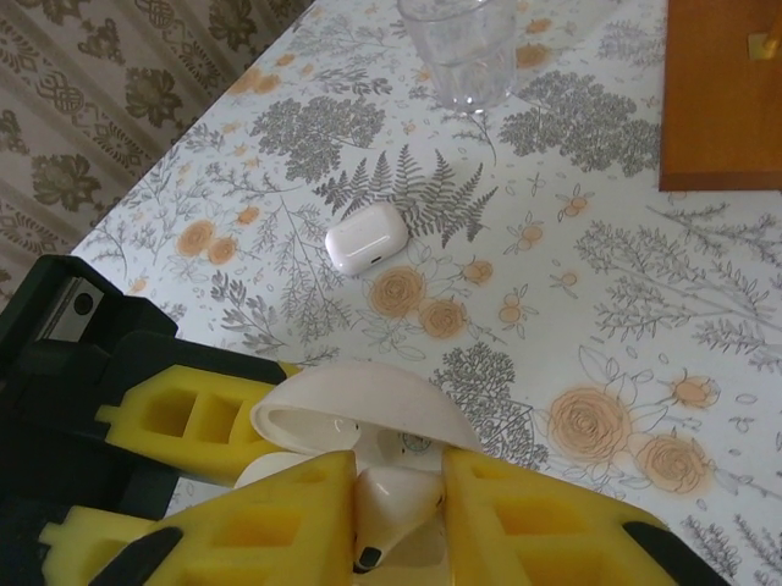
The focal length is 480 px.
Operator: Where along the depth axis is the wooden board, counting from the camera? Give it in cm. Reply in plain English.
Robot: Looks like 30.0 cm.
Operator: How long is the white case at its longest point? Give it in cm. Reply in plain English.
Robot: Roughly 5.9 cm at its longest.
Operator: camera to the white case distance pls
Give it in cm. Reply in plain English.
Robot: Maybe 33.8 cm.
